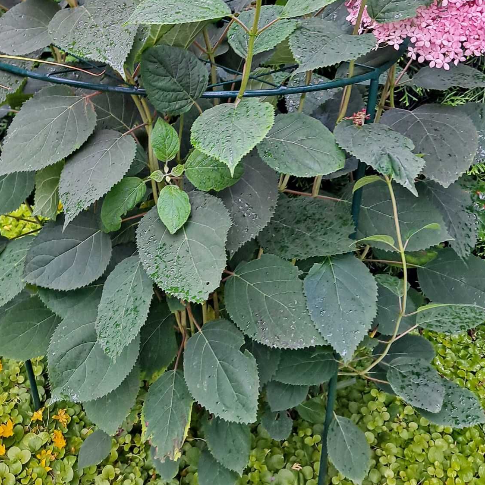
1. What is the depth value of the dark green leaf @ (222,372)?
77 cm.
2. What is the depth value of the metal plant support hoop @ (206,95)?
70 cm.
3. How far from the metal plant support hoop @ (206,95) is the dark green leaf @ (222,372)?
29 cm.
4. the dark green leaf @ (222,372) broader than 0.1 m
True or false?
False.
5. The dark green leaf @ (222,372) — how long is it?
11 cm.
